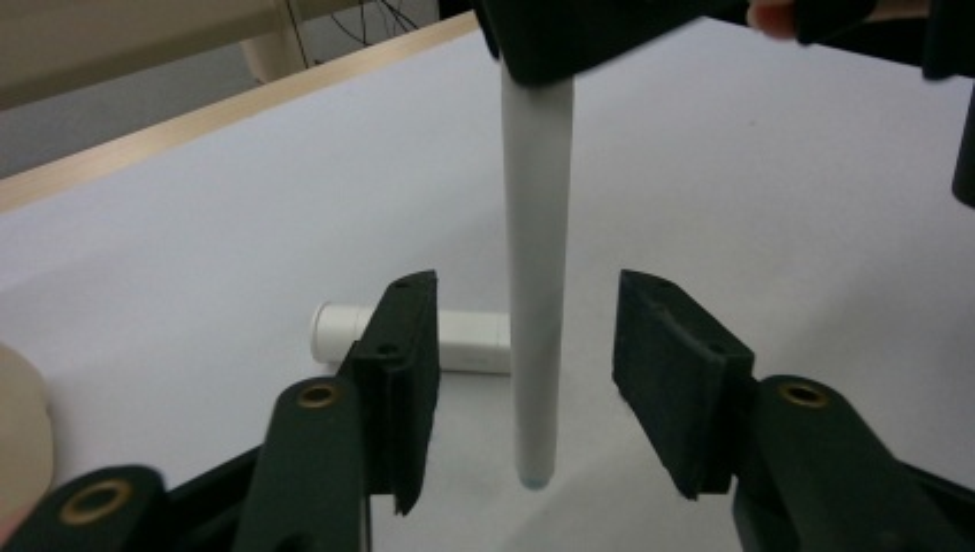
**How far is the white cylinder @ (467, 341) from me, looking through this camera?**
Approximately 7.9 in.

